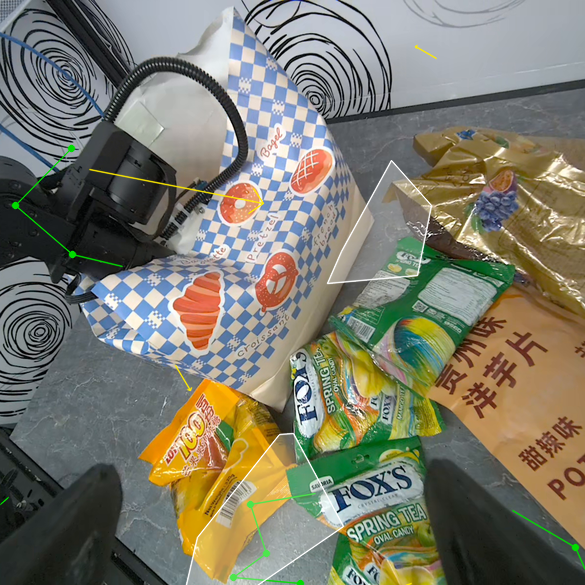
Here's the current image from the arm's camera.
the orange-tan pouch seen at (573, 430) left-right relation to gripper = right
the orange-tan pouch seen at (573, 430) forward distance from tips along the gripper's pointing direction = 12.2 centimetres
